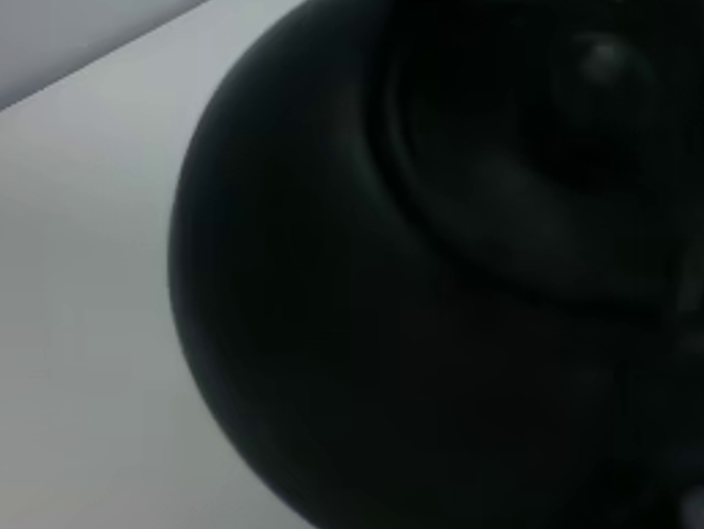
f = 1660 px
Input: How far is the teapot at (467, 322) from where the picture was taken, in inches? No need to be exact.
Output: The depth is 11 in.
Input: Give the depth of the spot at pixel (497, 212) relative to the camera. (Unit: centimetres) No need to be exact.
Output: 27 cm.
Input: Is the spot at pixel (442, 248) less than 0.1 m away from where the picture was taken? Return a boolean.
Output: false
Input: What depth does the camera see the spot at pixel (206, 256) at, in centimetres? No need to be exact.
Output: 29 cm, roughly.
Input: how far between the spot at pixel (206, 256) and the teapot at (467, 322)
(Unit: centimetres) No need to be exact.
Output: Just about 5 cm.
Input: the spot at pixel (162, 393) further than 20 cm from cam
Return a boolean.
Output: true
